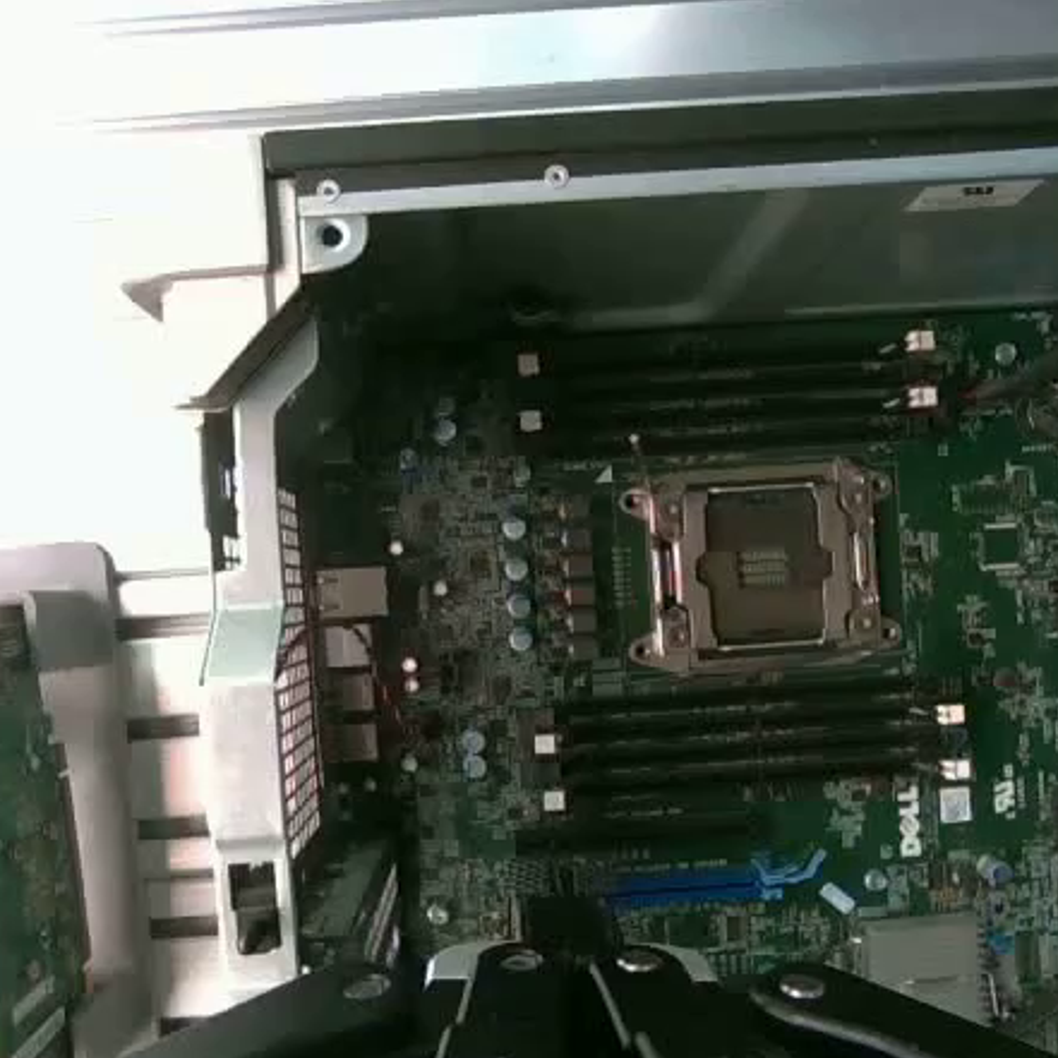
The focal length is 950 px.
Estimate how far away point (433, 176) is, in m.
0.21
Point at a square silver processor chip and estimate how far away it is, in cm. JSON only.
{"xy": [764, 569], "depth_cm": 35.3}
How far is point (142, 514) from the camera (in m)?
0.37
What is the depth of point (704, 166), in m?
0.21
